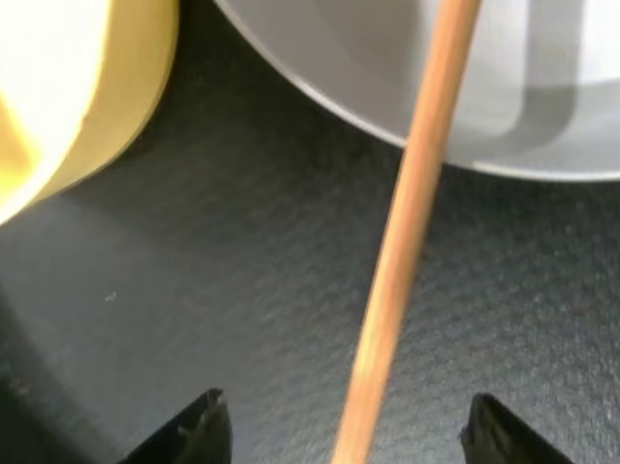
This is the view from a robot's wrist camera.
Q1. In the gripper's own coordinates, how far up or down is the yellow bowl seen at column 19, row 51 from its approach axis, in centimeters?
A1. up by 6.1 centimeters

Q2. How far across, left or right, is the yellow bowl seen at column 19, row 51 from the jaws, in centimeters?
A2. left by 9.4 centimeters

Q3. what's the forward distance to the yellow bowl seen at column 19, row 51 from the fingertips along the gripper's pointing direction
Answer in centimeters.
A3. 7.8 centimeters

